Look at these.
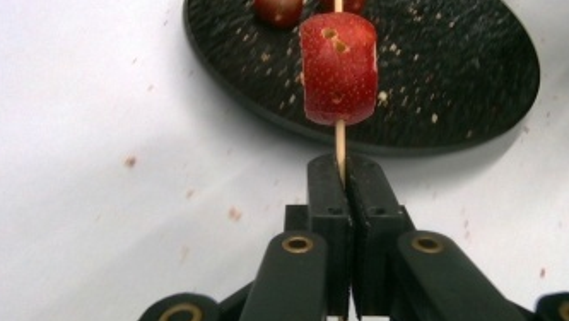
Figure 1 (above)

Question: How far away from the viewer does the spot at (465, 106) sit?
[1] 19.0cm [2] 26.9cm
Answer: [1] 19.0cm

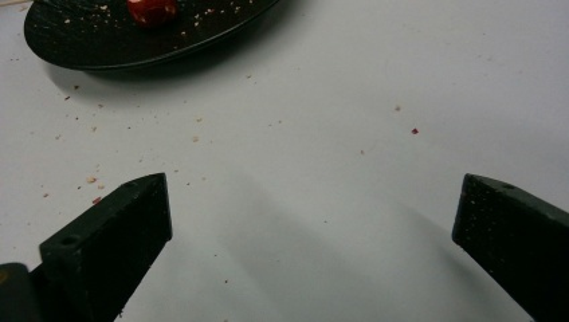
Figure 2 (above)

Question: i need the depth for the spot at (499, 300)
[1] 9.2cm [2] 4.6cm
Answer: [1] 9.2cm

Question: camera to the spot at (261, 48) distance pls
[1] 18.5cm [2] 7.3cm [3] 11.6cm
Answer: [1] 18.5cm

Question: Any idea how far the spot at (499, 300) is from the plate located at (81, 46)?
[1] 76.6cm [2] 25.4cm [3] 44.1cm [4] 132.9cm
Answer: [2] 25.4cm

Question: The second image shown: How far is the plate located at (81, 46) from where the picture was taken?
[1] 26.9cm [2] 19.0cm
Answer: [2] 19.0cm

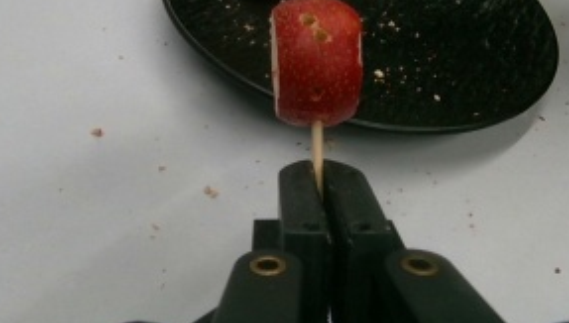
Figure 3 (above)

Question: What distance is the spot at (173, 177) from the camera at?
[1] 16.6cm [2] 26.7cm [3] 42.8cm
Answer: [1] 16.6cm

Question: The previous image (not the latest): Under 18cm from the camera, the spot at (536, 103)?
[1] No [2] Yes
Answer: [2] Yes

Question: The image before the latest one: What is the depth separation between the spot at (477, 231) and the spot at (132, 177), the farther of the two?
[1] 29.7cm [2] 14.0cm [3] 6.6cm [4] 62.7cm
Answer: [3] 6.6cm

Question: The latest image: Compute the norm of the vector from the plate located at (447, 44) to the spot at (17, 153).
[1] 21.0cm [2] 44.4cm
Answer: [1] 21.0cm

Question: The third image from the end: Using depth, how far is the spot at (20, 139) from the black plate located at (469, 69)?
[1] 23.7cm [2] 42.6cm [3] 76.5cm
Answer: [1] 23.7cm

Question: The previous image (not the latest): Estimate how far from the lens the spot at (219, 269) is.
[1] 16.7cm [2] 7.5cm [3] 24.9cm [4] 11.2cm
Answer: [4] 11.2cm

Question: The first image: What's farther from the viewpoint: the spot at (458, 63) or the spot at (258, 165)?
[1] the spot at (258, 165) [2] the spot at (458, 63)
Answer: [2] the spot at (458, 63)

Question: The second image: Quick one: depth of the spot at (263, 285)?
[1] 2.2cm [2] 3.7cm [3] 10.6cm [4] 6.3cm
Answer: [3] 10.6cm

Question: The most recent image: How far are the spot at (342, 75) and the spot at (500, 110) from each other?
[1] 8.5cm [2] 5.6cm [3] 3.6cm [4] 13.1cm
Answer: [4] 13.1cm

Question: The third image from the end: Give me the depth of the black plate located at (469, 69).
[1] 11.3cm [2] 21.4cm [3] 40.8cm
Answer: [2] 21.4cm

